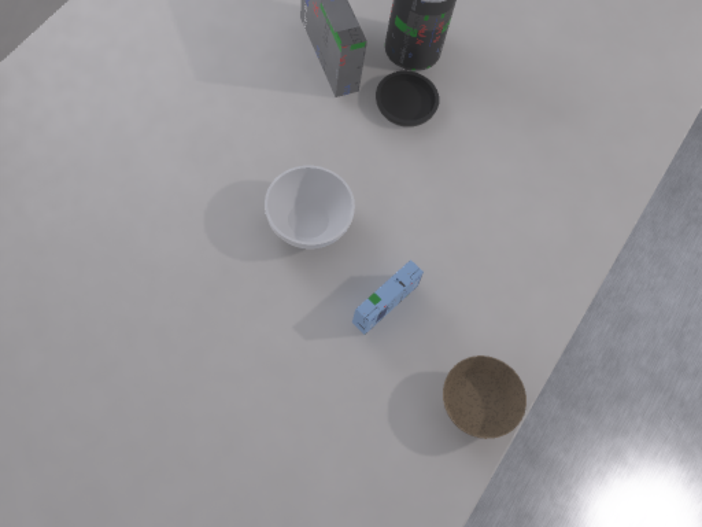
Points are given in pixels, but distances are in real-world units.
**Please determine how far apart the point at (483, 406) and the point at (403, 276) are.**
15 centimeters

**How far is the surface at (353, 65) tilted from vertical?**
0 degrees

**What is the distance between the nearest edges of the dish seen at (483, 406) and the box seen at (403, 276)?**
8 centimeters

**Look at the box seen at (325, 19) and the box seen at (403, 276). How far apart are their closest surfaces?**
22 centimeters

